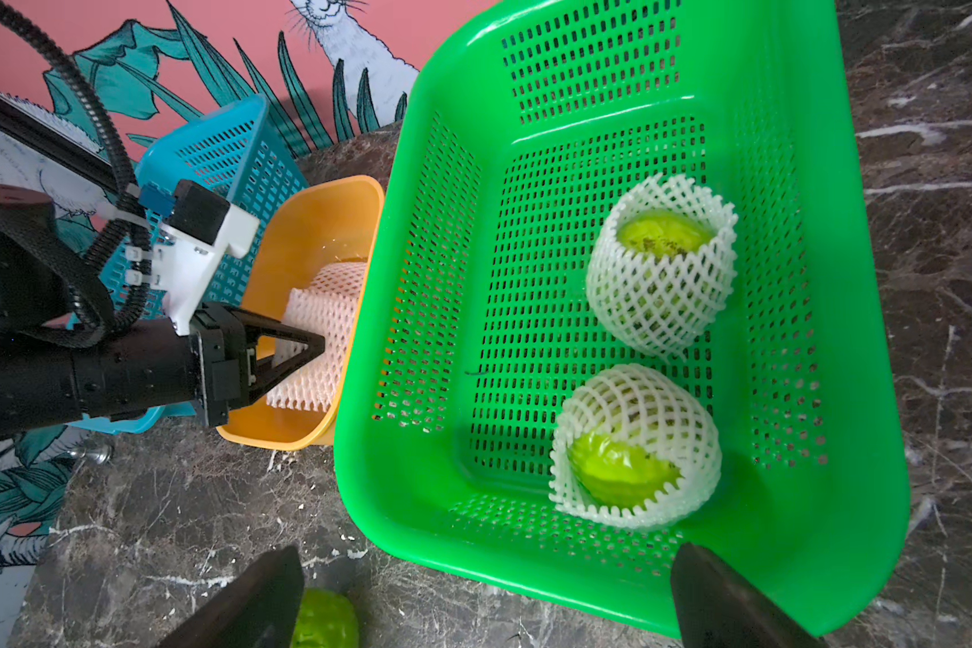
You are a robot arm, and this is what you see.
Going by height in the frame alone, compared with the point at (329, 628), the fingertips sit higher.
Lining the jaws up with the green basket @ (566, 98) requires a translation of 7.3 cm right and 12.3 cm up.
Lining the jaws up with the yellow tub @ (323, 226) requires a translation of 18.0 cm left and 1.2 cm up.
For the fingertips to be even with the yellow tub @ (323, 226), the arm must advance 38.1 cm.
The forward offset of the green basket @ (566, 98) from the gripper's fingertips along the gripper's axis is 33.0 cm.
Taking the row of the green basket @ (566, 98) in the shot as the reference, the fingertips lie below it.
